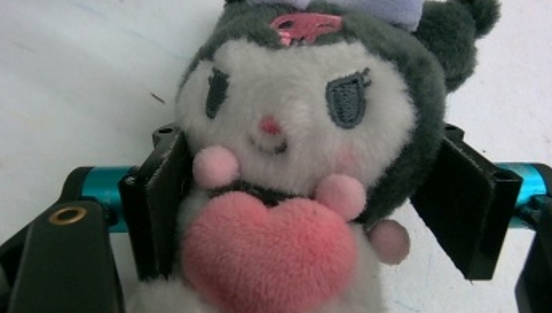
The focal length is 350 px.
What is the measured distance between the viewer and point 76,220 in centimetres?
6.5

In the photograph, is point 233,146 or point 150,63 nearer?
point 233,146

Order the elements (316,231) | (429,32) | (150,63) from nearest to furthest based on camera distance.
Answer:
(316,231) < (429,32) < (150,63)

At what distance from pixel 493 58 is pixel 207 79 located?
18.4 cm

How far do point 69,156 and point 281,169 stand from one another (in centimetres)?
7.2

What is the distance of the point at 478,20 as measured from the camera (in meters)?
0.120

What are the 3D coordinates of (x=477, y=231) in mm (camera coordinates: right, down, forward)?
(45, 17, 78)

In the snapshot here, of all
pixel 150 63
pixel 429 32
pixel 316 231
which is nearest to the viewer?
pixel 316 231

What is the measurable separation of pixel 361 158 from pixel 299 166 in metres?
0.013

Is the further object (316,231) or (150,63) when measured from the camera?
(150,63)

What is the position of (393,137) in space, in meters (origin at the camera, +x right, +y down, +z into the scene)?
(0.025, -0.004, 0.073)

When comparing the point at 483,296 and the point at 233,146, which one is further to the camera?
the point at 483,296

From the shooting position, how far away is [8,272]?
0.205 ft

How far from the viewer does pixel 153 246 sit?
0.233 ft

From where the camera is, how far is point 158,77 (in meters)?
0.126

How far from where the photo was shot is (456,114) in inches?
6.61

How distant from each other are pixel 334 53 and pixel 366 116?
0.016 m

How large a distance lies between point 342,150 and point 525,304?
5.0cm

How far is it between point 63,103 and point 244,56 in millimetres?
70

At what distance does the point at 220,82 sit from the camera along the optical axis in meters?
0.080

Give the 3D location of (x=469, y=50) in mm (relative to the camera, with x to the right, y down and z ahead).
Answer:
(60, -33, 109)

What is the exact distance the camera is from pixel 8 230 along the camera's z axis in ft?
0.305

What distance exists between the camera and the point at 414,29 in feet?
0.333
